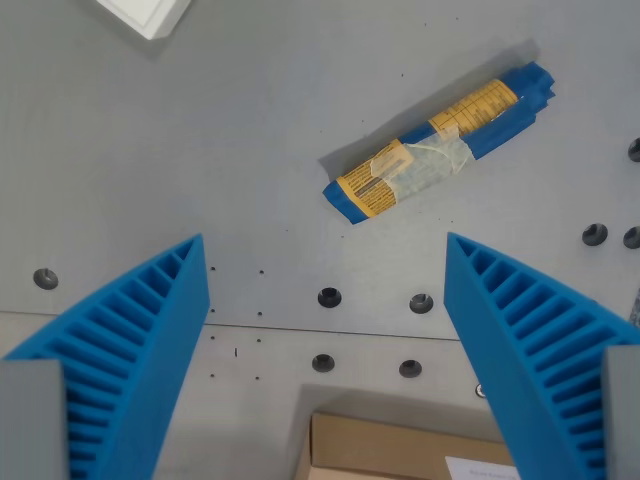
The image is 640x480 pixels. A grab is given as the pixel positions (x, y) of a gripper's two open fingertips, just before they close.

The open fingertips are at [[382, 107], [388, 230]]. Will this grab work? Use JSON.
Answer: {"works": true}

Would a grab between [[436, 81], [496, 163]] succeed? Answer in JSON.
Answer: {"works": true}

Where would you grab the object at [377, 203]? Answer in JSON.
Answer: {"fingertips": [[414, 106], [455, 177]]}

